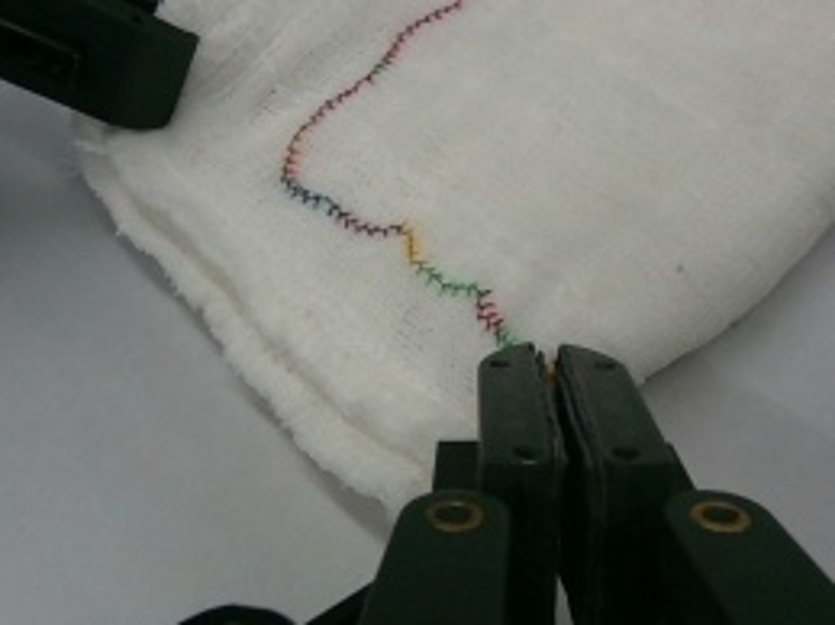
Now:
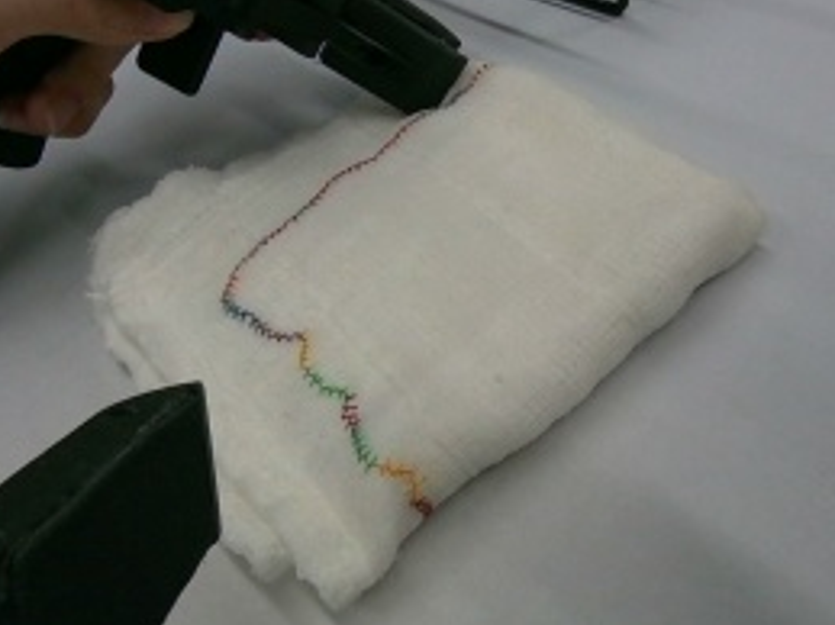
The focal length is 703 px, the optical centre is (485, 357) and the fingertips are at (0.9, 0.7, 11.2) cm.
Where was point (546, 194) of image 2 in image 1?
[695, 46]
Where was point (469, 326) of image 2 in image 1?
[628, 210]
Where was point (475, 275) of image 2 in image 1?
[620, 144]
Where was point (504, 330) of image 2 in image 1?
[675, 213]
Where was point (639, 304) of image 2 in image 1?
out of view
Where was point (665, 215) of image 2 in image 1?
out of view
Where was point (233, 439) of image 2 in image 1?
[335, 353]
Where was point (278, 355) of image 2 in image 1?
[376, 250]
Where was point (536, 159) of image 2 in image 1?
[674, 3]
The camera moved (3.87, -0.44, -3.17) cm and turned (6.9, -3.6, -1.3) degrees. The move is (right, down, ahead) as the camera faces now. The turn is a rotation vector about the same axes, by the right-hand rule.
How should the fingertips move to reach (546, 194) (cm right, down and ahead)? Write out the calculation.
In image 1: (695, 46)
Lens distortion: small
With the camera's turn undone = (695, 46) rotated by (-6.9, 3.6, 1.3) degrees = (740, 142)
Parallax in x = 740 − 546 = 194 px
Pixels from centre = 740 − 485 = 255 px
Depth = (focal length × move right − pixels from centre × move ahead) ÷ parallax = (703 × 3.87 − 255 × (-3.17)) ÷ 194 = (2720.61 − (-808.35)) ÷ 194 = 3528.96 ÷ 194 = 18.2 cm
Right of the camera = (x − centre x) × depth ÷ focal length = (546 − 485) × 18.2 ÷ 703 = 1.6 cm
Down from the camera = (y − centre y) × depth ÷ focal length = (194 − 357) × 18.2 ÷ 703 = -4.2 cm
From the fingertips = (right, down, depth) − fingertips = (1.6, -4.2, 18.2) − (0.9, 0.7, 11.2) = (0.7, -4.9, 7.0) cm
Between the fingers? no
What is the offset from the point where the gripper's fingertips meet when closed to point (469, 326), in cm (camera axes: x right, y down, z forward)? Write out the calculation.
In image 1: (628, 210)
Lens distortion: small
With the camera's turn undone = (628, 210) rotated by (-6.9, 3.6, 1.3) degrees = (674, 299)
Parallax in x = 674 − 469 = 205 px
Pixels from centre = 674 − 485 = 189 px
Depth = (focal length × move right − pixels from centre × move ahead) ÷ parallax = (703 × 3.87 − 189 × (-3.17)) ÷ 205 = (2720.61 − (-599.13)) ÷ 205 = 3319.74 ÷ 205 = 16.2 cm
Right of the camera = (x − centre x) × depth ÷ focal length = (469 − 485) × 16.2 ÷ 703 = -0.4 cm
Down from the camera = (y − centre y) × depth ÷ focal length = (326 − 357) × 16.2 ÷ 703 = -0.7 cm
From the fingertips = (right, down, depth) − fingertips = (-0.4, -0.7, 16.2) − (0.9, 0.7, 11.2) = (-1.3, -1.4, 5.0) cm
Between the fingers? no
